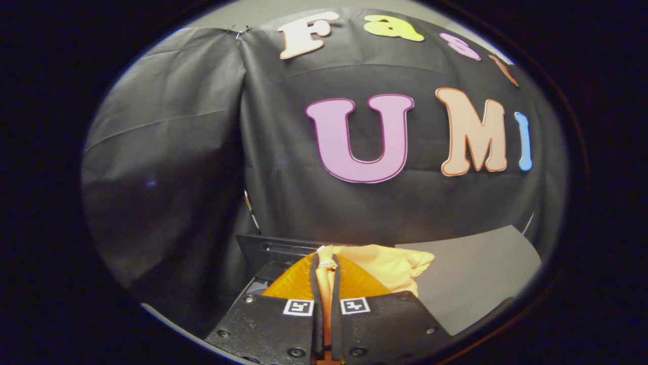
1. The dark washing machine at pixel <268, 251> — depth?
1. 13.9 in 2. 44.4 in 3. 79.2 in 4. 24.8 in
1.
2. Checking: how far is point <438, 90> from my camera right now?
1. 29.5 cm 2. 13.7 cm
1.
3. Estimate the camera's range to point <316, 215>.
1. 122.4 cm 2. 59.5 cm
2.
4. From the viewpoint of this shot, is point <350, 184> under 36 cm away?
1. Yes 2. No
2.
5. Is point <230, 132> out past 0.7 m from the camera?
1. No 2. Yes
1.
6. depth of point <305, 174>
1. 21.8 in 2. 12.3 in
1.
